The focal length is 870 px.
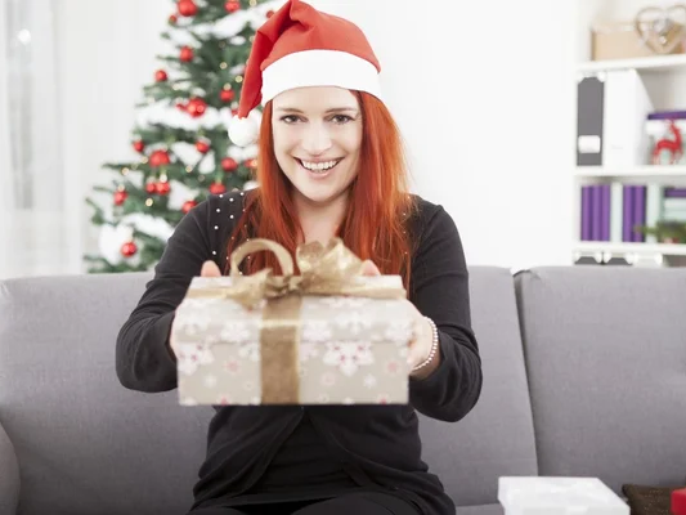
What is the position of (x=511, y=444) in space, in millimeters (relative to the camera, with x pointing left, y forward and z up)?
(-342, 1768, -380)

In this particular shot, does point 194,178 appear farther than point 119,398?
Yes

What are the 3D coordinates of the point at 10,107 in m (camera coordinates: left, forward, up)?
(1.33, 3.50, 0.60)

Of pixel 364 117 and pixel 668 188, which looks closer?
pixel 364 117

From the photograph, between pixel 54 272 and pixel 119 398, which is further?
pixel 54 272

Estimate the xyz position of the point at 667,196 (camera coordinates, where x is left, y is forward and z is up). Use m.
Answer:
(-1.35, 3.63, 0.25)

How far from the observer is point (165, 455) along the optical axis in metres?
1.70

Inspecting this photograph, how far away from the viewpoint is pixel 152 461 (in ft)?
5.57

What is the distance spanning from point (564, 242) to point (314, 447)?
2.77 meters

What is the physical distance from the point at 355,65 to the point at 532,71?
288 centimetres

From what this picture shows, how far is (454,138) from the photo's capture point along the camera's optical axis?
4.39 m

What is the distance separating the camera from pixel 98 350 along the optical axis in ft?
5.66

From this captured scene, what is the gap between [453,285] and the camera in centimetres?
142

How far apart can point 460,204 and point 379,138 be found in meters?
2.99

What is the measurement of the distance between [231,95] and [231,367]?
2.38 metres

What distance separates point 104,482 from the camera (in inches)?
66.5

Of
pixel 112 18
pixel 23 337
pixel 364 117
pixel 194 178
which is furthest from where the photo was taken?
pixel 112 18

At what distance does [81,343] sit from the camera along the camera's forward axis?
68.1 inches

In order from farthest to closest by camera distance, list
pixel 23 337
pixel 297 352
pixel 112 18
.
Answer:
pixel 112 18 > pixel 23 337 > pixel 297 352

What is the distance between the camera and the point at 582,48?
3.75 metres

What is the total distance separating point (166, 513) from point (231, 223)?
612 mm

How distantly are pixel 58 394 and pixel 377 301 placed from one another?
35.7 inches

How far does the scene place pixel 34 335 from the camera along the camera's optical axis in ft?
5.68
